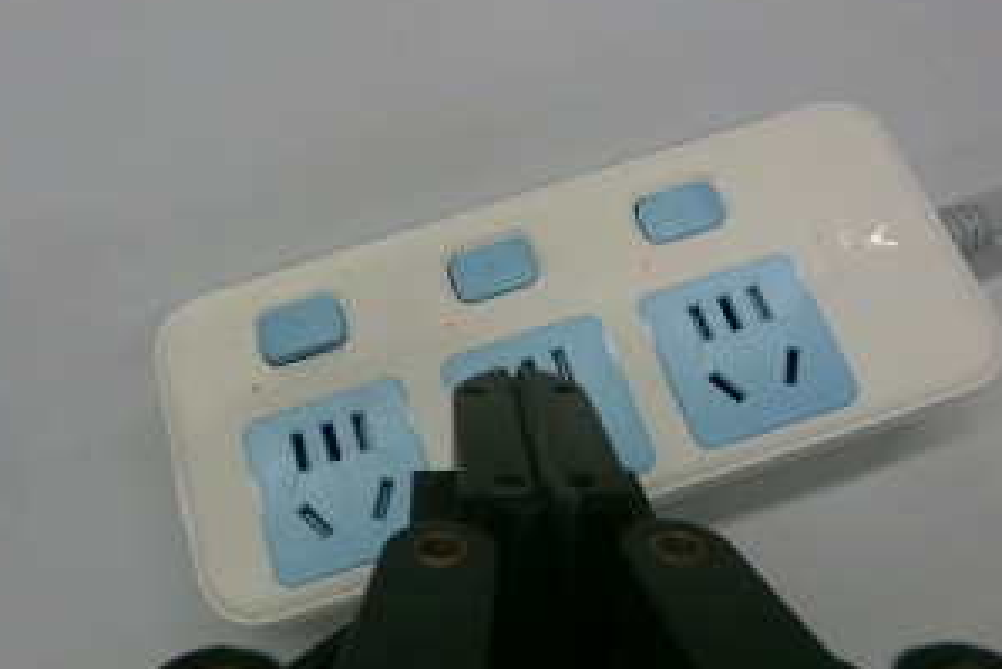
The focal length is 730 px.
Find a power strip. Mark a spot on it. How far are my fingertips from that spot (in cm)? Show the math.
Where the fingertips would meet: pixel (516, 428), depth ~ 11.4 cm
Power strip: pixel (734, 280), depth ~ 14.9 cm
Forward = object depth - fingertip depth = 14.9 - 11.4 = 3.5 cm
Right of the fingertips ~ 4.8 cm
Down from the fingertips ~ -2.8 cm
Total distance = sqrt(forward**2 + right**2 + down**2) = sqrt(3.5**2 + 4.8**2 + (-2.8)**2) = 6.6 cm
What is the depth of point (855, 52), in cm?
20.0
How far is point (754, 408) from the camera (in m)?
0.141
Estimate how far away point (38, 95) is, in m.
0.214
